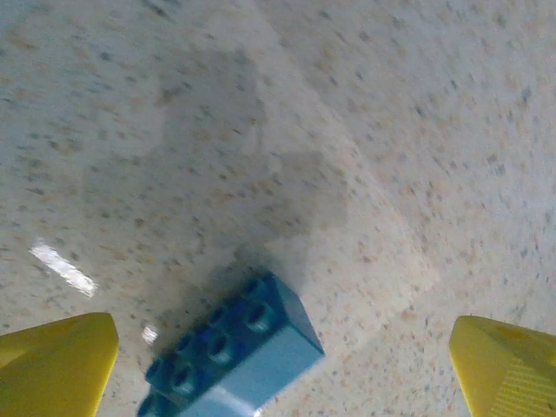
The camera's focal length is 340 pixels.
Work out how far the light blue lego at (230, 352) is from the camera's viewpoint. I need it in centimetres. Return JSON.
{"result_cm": 10.5}
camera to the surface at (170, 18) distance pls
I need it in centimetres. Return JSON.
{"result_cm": 9.8}
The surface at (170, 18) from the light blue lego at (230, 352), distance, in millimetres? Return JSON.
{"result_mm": 102}
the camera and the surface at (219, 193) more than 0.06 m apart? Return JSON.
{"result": true}
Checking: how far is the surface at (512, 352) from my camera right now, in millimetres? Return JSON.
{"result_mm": 70}
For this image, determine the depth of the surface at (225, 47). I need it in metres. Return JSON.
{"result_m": 0.103}
